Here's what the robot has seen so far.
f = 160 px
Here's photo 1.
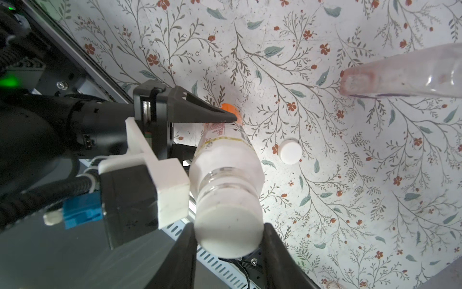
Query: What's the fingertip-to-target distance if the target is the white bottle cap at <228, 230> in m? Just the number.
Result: 0.015
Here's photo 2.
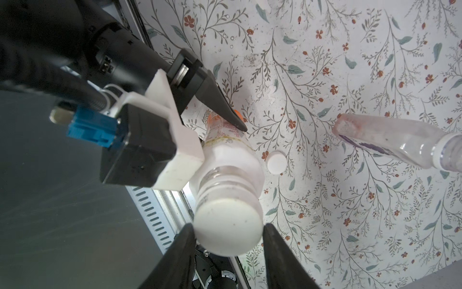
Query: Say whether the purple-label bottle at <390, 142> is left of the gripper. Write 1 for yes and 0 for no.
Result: 0
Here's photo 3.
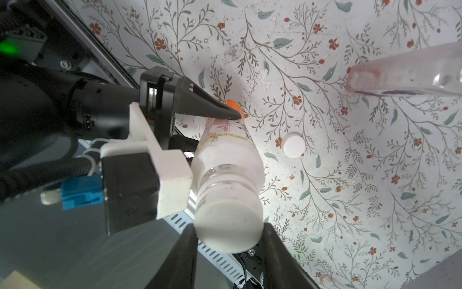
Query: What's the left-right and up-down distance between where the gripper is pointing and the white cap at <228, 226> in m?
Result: 0.001 left / 0.011 up
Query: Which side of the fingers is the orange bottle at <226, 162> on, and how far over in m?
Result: 0.003 left
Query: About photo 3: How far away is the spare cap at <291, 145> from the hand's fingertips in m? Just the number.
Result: 0.221
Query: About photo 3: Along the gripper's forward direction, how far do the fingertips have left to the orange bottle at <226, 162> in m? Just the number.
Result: 0.028
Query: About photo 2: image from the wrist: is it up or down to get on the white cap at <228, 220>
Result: up
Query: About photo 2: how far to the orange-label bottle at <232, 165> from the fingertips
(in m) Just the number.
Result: 0.038
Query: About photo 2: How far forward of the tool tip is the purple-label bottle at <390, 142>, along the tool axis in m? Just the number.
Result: 0.126
